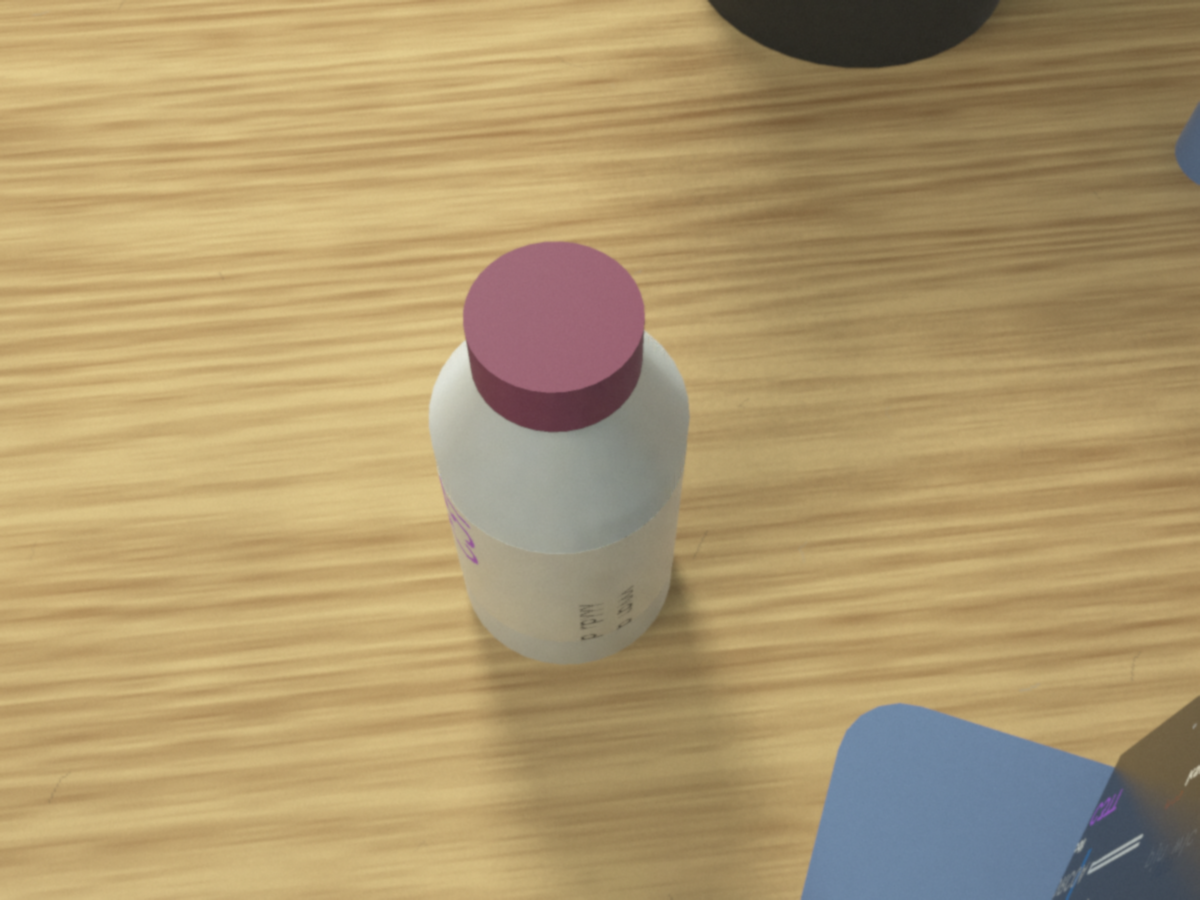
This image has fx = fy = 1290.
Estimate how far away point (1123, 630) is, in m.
0.296
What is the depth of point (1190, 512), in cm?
31.0
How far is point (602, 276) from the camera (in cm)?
21.6
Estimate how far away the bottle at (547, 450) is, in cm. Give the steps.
Physical size ≈ 4.6 cm
Endpoints: (431, 438), (683, 466)
Size in the image = sqrt((683 - 431)^2 + (466 - 438)^2) = 254 px
Depth = focal length * physical size / size in the image = 1290 * 4.6 / 254 = 23.4 cm
